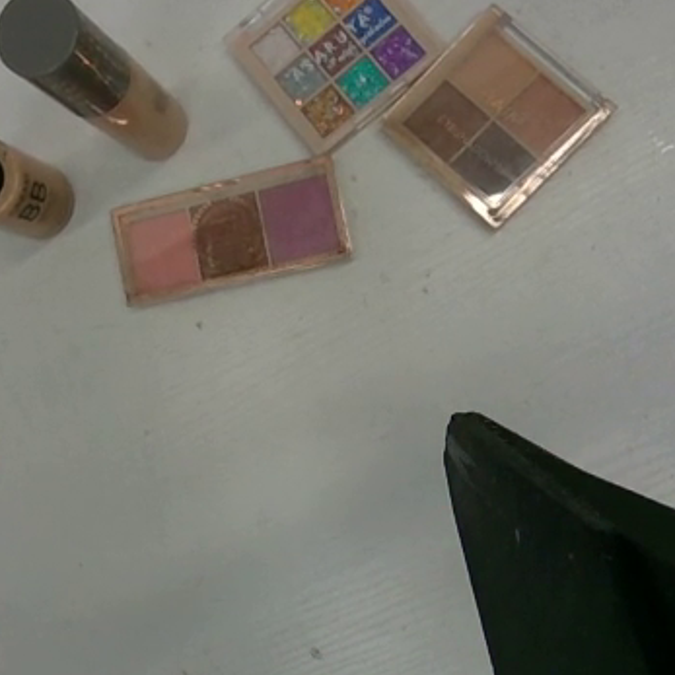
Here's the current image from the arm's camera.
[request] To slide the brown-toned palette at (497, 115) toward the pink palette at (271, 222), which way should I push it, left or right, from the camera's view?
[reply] left
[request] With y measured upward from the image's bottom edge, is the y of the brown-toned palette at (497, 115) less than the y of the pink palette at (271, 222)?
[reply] no
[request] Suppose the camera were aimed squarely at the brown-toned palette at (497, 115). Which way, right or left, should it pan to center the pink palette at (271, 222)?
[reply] left
